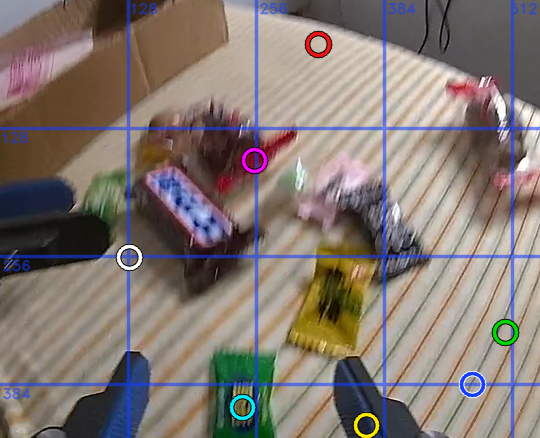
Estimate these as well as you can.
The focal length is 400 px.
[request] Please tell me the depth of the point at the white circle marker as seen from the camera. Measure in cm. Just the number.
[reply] 18.9
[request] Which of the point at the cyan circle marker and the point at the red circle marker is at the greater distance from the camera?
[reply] point at the red circle marker
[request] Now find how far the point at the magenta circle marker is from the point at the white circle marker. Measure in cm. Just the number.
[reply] 8.0
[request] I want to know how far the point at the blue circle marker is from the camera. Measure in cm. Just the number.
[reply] 13.8
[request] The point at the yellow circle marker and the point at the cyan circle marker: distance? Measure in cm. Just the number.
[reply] 6.5
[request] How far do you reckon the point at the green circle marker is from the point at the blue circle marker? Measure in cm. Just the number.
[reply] 3.0
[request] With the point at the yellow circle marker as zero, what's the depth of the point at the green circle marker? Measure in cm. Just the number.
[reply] 6.7
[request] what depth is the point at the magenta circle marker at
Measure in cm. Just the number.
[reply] 20.1
